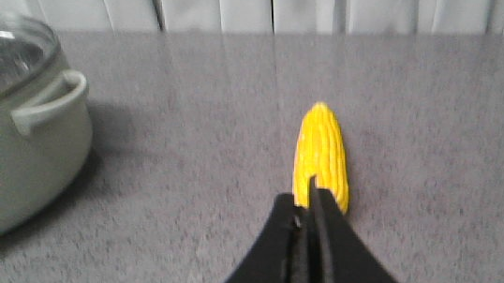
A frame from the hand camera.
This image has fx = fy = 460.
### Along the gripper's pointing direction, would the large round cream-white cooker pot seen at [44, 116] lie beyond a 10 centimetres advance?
yep

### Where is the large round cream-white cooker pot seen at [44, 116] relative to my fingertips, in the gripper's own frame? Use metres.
0.210 metres left, then 0.074 metres down, then 0.250 metres forward

